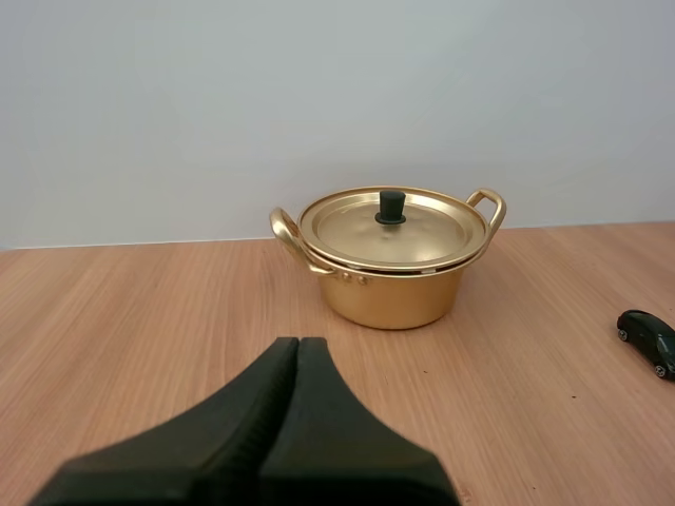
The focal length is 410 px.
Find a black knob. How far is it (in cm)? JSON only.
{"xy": [392, 199], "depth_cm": 37.1}
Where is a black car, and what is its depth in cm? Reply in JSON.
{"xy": [640, 329], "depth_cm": 32.4}
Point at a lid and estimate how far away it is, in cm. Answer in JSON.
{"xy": [378, 227], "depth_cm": 36.9}
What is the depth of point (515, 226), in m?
0.533
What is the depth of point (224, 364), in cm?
31.5
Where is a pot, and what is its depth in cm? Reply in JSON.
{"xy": [387, 250], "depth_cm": 33.5}
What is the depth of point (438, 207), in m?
0.412
